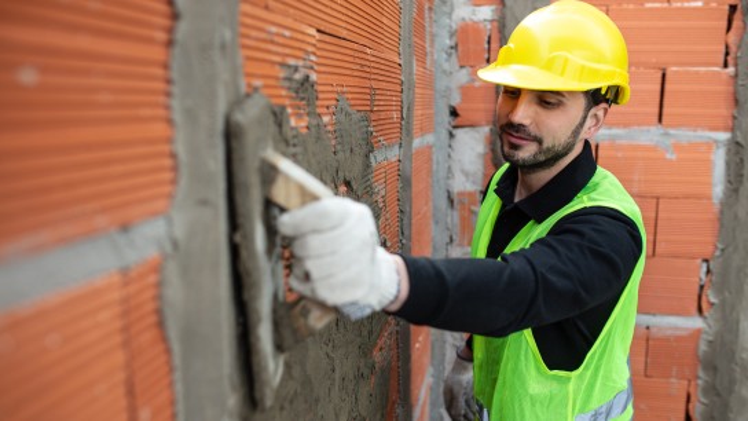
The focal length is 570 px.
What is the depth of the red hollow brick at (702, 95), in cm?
244.5
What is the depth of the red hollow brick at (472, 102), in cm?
268.2
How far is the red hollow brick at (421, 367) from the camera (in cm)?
256.8
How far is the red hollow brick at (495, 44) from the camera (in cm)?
259.8
